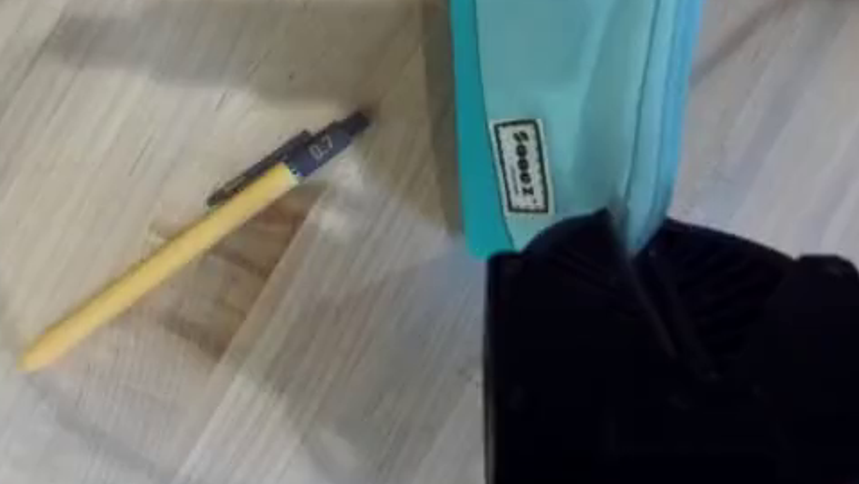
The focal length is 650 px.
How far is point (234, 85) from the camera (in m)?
0.238
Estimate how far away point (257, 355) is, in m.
0.248
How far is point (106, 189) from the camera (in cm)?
23.1
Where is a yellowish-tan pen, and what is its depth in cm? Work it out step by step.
Pixel: (250, 193)
Edge pixels: (19, 362), (358, 112)
Size in the image = √((358 − 19)² + (362 − 112)²) = 421 px
True size ≈ 14.5 cm
Distance = focal length × true size / size in the image = 650 × 14.5 / 421 = 22.4 cm
